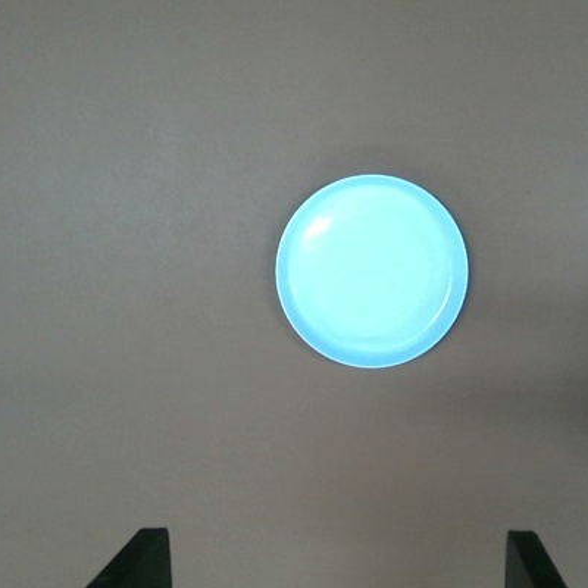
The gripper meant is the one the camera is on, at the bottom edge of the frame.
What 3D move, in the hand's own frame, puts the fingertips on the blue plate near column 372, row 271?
right by 0.8 cm / up by 10.2 cm / forward by 41.1 cm
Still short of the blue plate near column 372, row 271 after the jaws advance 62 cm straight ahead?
no
